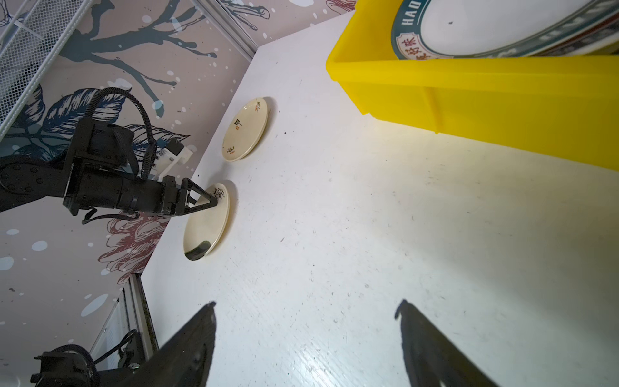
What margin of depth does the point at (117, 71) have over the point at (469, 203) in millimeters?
326 mm
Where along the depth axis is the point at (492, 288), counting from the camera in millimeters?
165 mm
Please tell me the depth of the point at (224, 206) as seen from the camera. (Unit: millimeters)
438 mm
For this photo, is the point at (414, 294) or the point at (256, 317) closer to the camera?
the point at (414, 294)
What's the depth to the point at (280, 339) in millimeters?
259 mm
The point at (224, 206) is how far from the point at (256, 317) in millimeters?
219 mm
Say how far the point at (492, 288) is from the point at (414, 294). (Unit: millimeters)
56 mm
